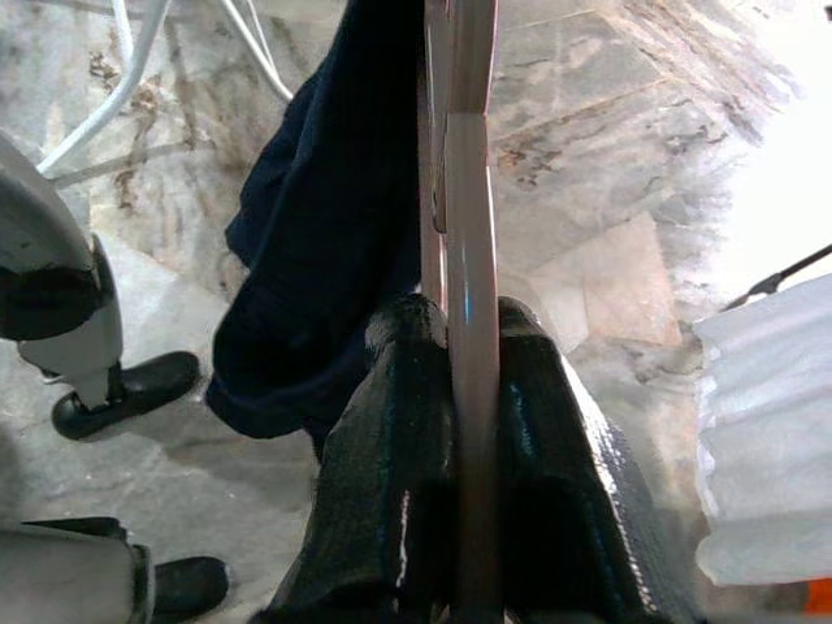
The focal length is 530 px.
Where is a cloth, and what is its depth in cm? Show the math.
Position in the image: (763, 386)
Edges: (763, 299), (763, 583)
Size in the image = 583 - 299 = 284 px
Physical size ≈ 41.5 cm
Distance from the camera = focal length × physical size / size in the image = 530 × 41.5 / 284 = 77.4 cm
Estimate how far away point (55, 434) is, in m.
0.69
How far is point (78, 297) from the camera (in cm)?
43.5
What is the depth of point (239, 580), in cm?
66.6
